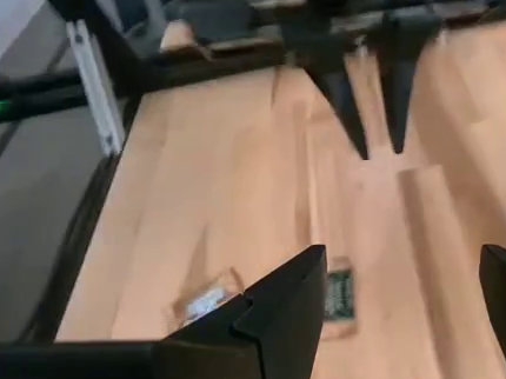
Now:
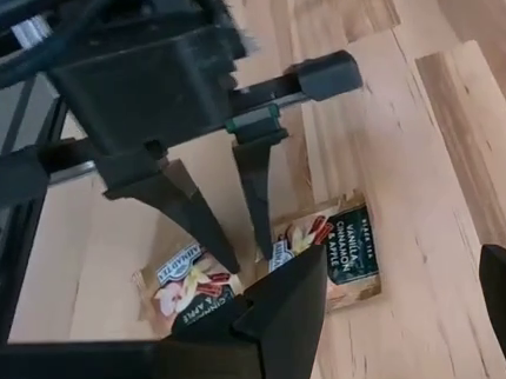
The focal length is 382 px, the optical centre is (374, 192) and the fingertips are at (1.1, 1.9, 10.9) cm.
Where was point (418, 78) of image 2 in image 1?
[397, 186]
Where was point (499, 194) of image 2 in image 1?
[442, 279]
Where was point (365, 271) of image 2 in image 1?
[346, 316]
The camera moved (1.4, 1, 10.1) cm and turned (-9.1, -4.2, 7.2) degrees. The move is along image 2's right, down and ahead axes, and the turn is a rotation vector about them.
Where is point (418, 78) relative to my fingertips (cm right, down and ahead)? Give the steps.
Same point in image 1: (397, 186)
Lens distortion: small
With the camera's turn undone = (397, 186) rotated by (9.1, 4.2, -7.2) degrees = (421, 120)
Shift in y = 120 - 78 = 42 px
Pixels from centre = 120 - 192 = -72 px
Depth = (focal length * move down - pixels from centre * move ahead) / shift = (382 * 1 - (-72) * 10.1) / 42 = (382 - (-727.2)) / 42 = 1109.2 / 42 = 26.4 cm
Right of the camera = (x - centre x) * depth / focal length = (418 - 374) * 26.4 / 382 = 3.0 cm
Down from the camera = (y - centre y) * depth / focal length = (78 - 192) * 26.4 / 382 = -7.9 cm
Offset = (right, down, depth) - fingertips = (3.0, -7.9, 26.4) - (1.1, 1.9, 10.9) = (1.9, -9.8, 15.5) cm
If I closed now, would that point be between the fingertips? no
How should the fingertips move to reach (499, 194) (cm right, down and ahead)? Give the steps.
Same point in image 1: (442, 279)
Lens distortion: small
With the camera's turn undone = (442, 279) rotated by (9.1, 4.2, -7.2) degrees = (476, 207)
Shift in x = 476 - 499 = -23 px
Pixels from centre = 476 - 374 = 102 px
Depth = (focal length * move right - pixels from centre * move ahead) / shift = (382 * 1.4 - 102 * 10.1) / (-23) = (534.8 - 1030.2) / (-23) = -495.4 / (-23) = 21.5 cm
Right of the camera = (x - centre x) * depth / focal length = (499 - 374) * 21.5 / 382 = 7.0 cm
Down from the camera = (y - centre y) * depth / focal length = (194 - 192) * 21.5 / 382 = 0.1 cm
Offset = (right, down, depth) - fingertips = (7.0, 0.1, 21.5) - (1.1, 1.9, 10.9) = (5.9, -1.8, 10.6) cm
If I closed now, would that point be between the fingertips? no
